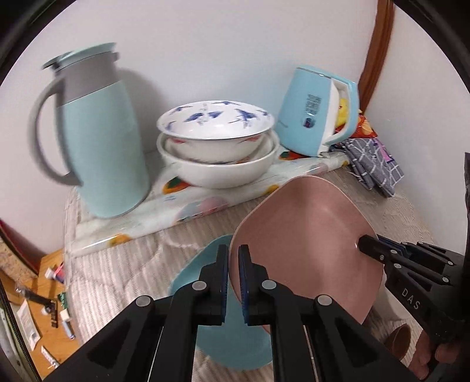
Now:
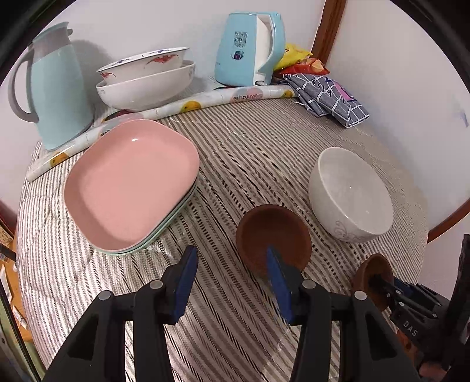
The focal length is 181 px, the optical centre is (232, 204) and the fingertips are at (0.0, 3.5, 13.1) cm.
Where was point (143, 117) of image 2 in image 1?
[226, 204]
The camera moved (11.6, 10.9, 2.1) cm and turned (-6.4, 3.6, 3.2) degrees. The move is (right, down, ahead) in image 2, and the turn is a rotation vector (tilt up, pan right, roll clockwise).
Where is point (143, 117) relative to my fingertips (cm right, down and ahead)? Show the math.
Match in image 1: (226, 204)
Lens distortion: too large to triangulate
Estimated depth ≈ 23.7 cm
Right of the camera ≈ -14.0 cm
Down from the camera ≈ -13.7 cm
Offset = (right, down, depth) − fingertips = (-14.0, -13.7, 23.7) − (0.0, 3.5, 13.1) = (-14.0, -17.2, 10.6) cm
Between the fingers? no
